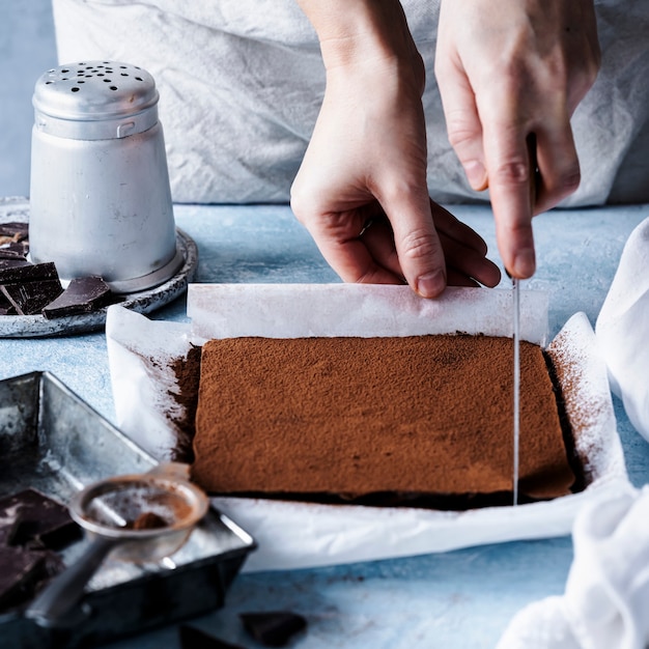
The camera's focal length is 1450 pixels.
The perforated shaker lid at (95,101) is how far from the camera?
The camera is 91.5 cm from the perforated shaker lid at (95,101).

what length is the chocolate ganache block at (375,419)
That's around 18.9 cm.

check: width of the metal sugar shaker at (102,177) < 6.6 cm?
No.

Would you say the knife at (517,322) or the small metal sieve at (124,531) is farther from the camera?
The knife lies farther out.

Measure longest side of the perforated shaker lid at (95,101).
Best guess, 8.0 cm.

